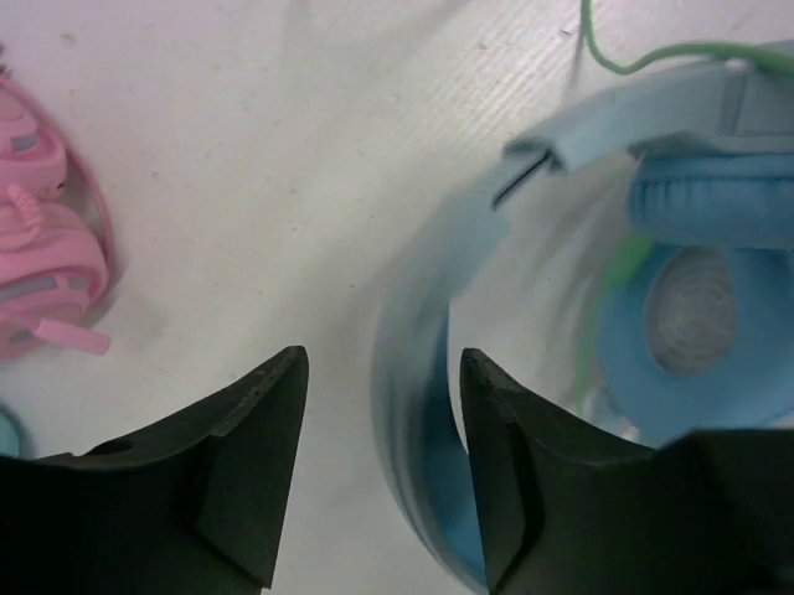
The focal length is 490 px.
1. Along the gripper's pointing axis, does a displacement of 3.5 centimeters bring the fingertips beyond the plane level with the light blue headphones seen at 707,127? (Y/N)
Y
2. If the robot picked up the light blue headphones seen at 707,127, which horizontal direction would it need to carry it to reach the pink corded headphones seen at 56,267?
left
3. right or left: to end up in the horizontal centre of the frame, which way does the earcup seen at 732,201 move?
left
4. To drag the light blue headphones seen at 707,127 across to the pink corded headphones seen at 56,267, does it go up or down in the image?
down
